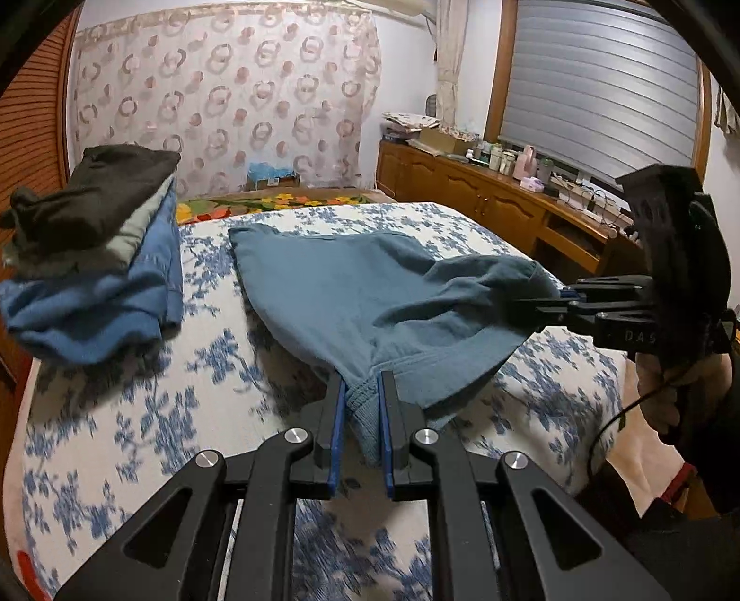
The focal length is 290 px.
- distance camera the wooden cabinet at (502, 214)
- Maybe 148.0 cm.
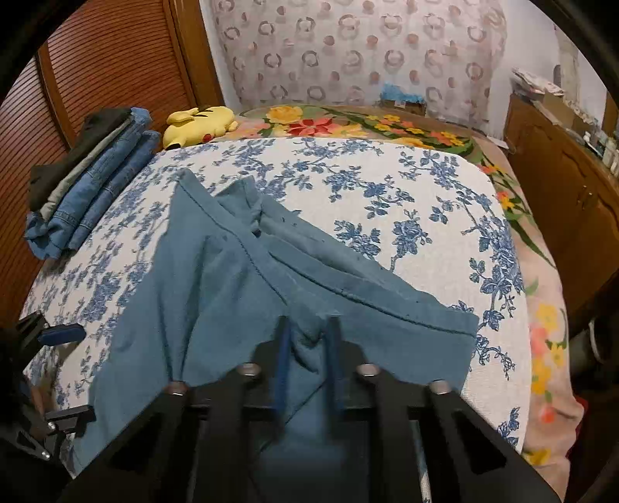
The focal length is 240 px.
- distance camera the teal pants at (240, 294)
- Maybe 15.4 cm.
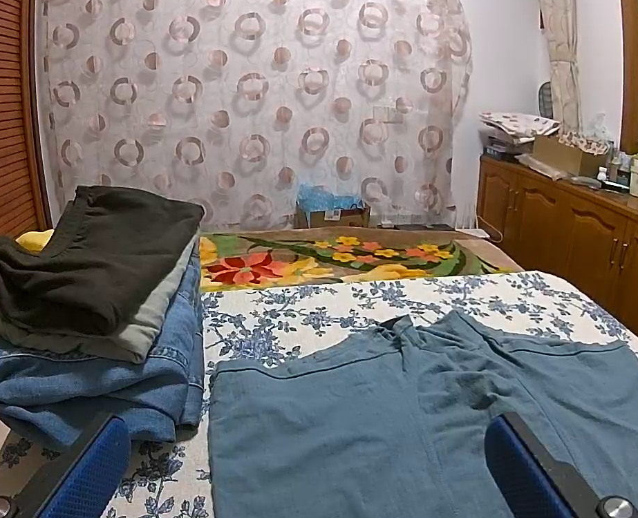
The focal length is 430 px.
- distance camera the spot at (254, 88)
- Maybe 211.2 cm.
